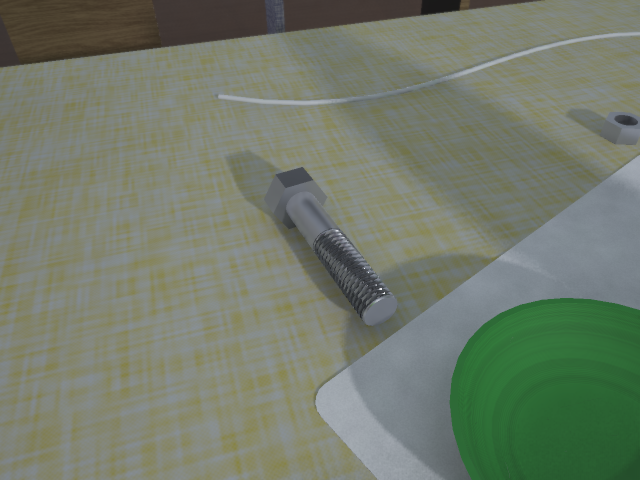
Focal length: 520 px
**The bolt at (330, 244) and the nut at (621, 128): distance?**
254mm

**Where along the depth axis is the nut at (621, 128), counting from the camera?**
378mm

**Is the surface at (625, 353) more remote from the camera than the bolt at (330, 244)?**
No

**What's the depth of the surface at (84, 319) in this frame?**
268mm

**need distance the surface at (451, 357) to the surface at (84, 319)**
187mm

